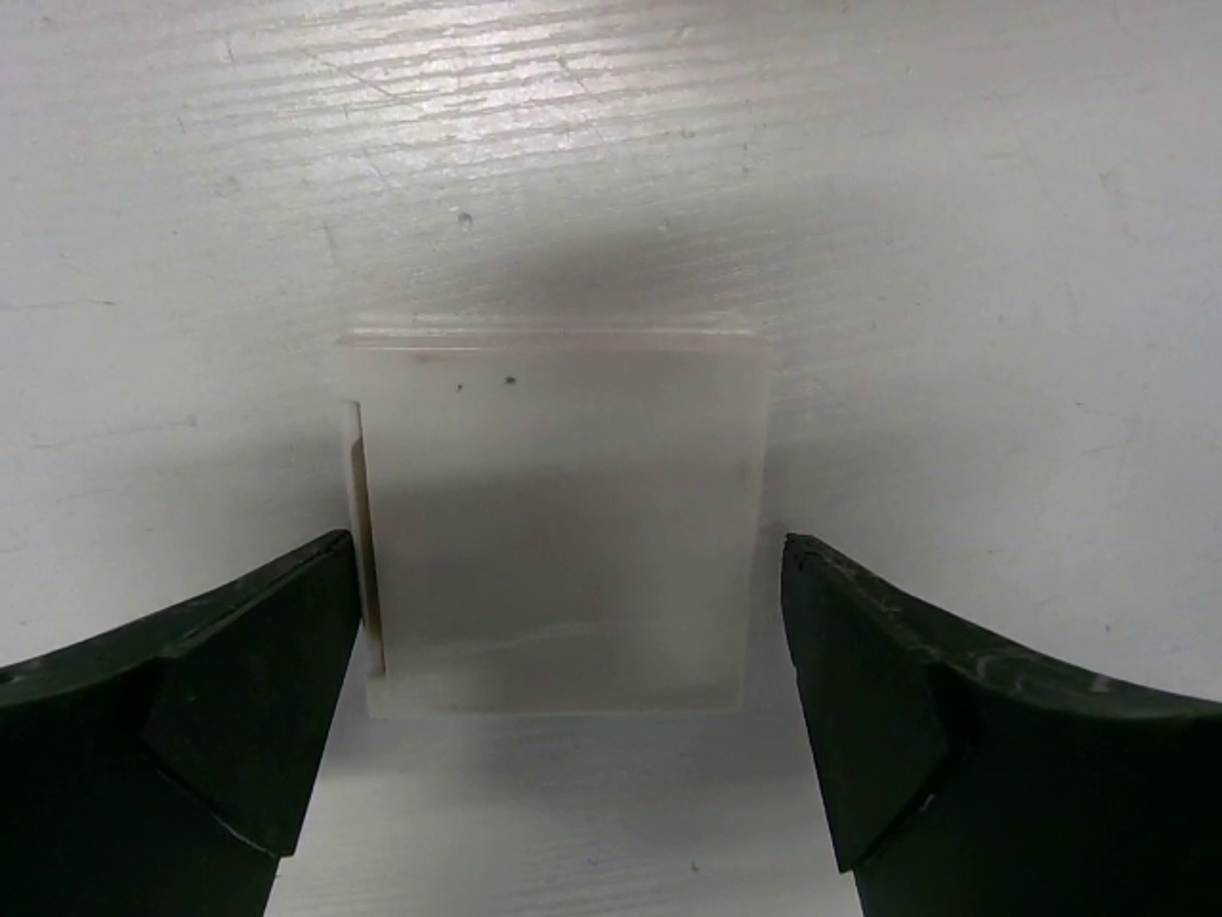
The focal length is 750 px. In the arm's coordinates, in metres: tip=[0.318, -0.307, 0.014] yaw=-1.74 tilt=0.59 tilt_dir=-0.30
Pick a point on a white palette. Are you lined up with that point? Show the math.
White palette: pixel (558, 486)
Going straight down, the gripper lands at: (569, 550)
Gap right in the picture ≈ -0.003 m
Gap up in the picture ≈ 0.016 m
Picture right, in the arm's axes = (cos(yaw), sin(yaw)) = (cos(-1.74), sin(-1.74)) = (-0.168, -0.986)
Picture up, in the arm's axes = (-sin(yaw), cos(yaw)) = (0.986, -0.168)
Move = gap right · picture right + gap up · picture up = -0.003 · (-0.168, -0.986) + 0.016 · (0.986, -0.168) = (0.016, 0.000) m
Goal = tip + move = (0.318, -0.307) + (0.016, 0.000) = (0.334, -0.307) m
Length of the move = √(0.016² + 0.000²) = 0.016 m
Lined up (within 0.02 m)? 0.016 < 0.02, so yes
